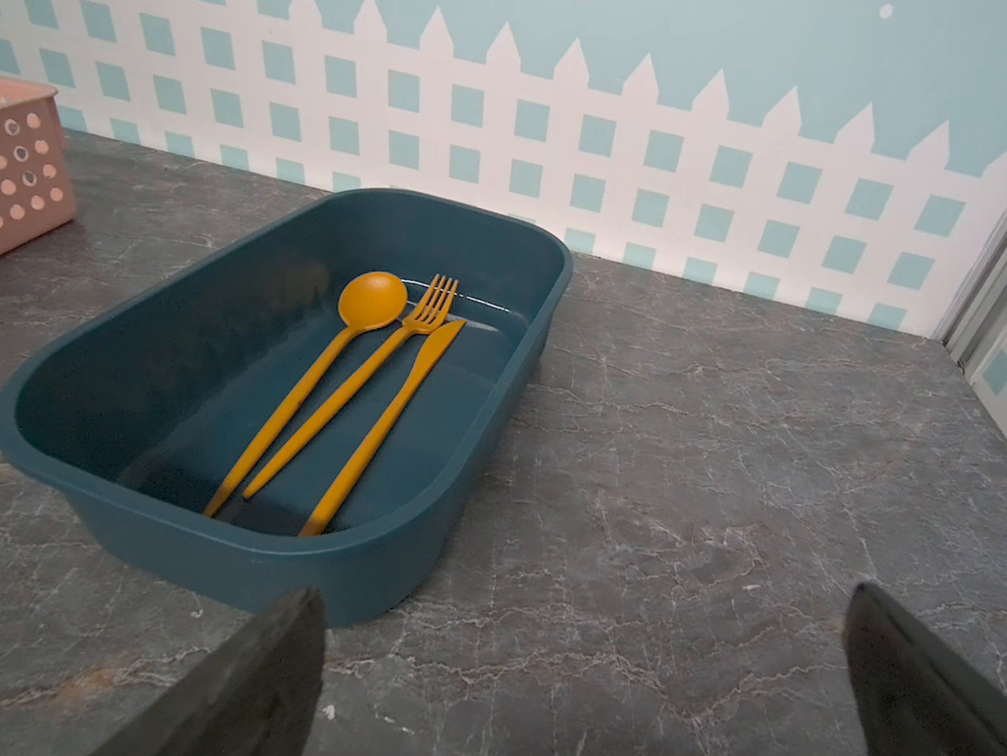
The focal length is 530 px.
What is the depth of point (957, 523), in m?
0.30
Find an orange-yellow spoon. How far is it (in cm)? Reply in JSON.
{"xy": [373, 299], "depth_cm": 33.8}
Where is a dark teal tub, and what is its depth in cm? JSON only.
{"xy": [82, 351], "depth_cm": 20.6}
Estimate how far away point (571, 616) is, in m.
0.22
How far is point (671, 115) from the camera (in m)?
0.46
